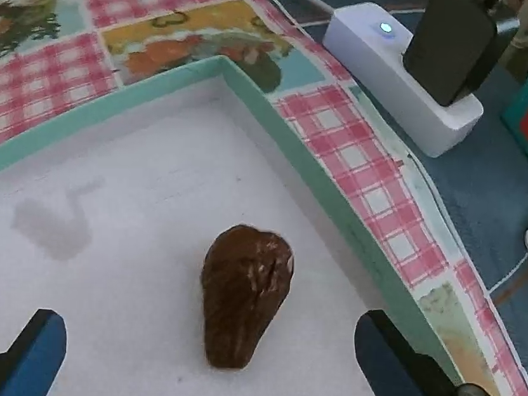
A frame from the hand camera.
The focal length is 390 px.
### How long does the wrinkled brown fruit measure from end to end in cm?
5.4

